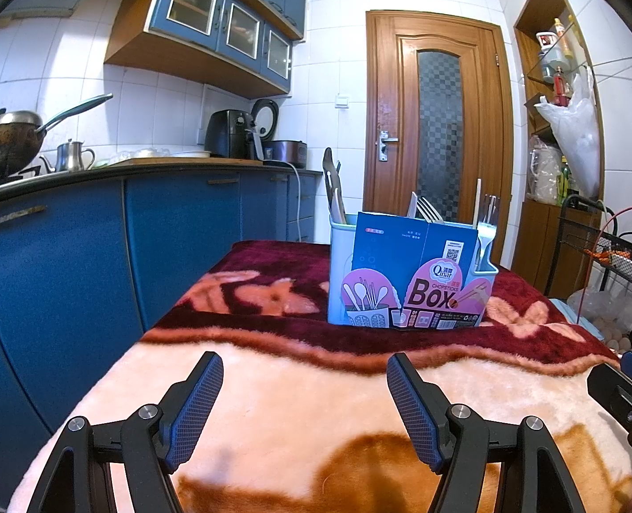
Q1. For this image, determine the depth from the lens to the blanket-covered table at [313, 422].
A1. Somewhere near 5.8 in.

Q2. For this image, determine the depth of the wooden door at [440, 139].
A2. Somewhere near 51.5 in.

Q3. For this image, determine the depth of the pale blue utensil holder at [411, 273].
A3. Somewhere near 9.5 in.

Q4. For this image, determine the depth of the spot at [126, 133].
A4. Somewhere near 34.2 in.

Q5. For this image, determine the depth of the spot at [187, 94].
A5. Somewhere near 44.1 in.

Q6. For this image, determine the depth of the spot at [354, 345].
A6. Somewhere near 9.0 in.

